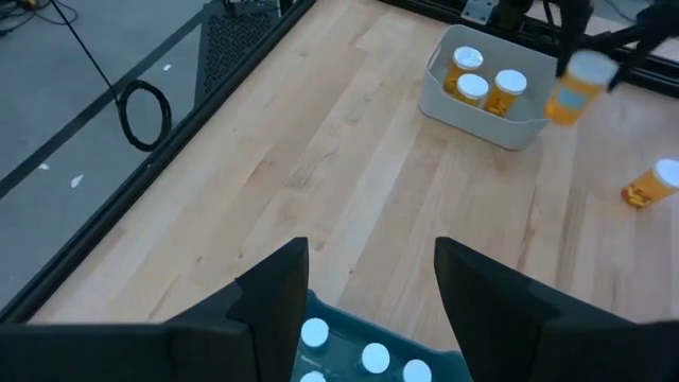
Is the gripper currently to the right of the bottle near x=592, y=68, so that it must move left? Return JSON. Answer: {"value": false}
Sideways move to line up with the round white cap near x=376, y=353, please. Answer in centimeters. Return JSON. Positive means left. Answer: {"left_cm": -2.2}
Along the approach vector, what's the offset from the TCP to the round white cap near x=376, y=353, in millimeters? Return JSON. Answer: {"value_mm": 157}
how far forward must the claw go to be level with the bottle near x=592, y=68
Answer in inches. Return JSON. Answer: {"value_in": 10.6}
